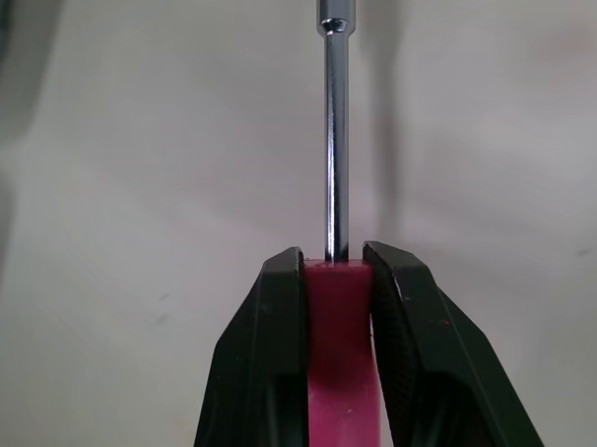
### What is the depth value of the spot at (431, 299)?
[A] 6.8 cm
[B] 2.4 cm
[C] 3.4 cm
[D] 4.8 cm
[A] 6.8 cm

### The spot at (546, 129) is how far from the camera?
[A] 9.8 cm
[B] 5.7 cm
[A] 9.8 cm

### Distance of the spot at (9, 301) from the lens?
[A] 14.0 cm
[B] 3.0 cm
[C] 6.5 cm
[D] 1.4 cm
[A] 14.0 cm

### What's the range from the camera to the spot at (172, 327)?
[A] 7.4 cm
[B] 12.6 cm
[B] 12.6 cm

